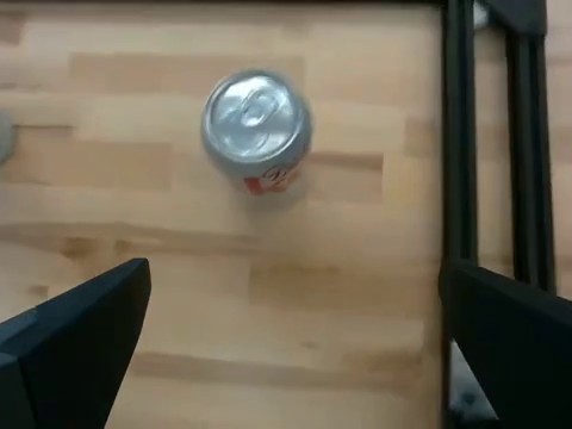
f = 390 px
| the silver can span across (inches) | 2.4 |
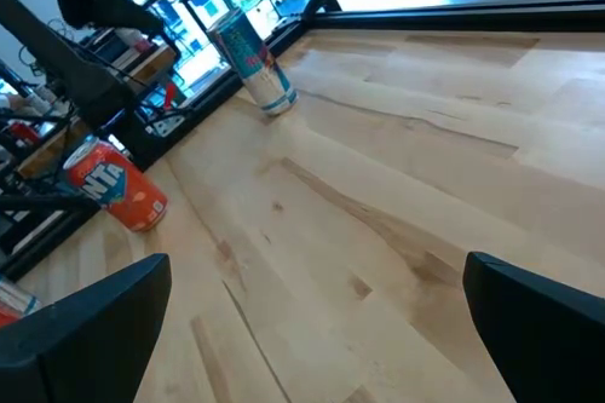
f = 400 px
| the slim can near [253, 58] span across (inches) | 1.9 |
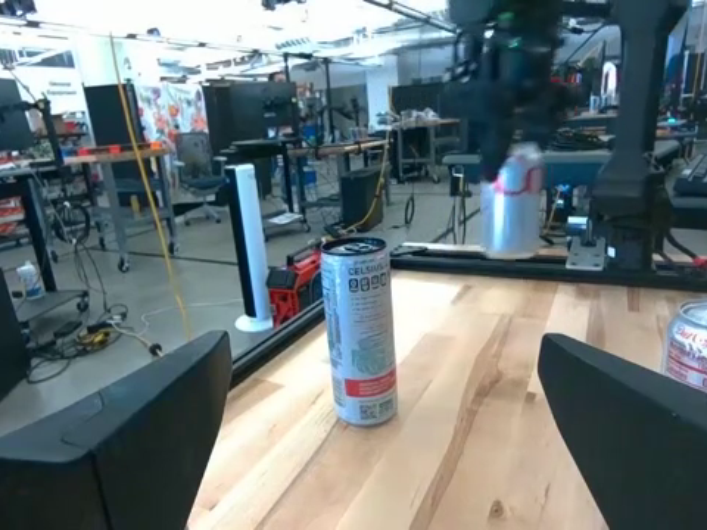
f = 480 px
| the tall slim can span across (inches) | 2.2 |
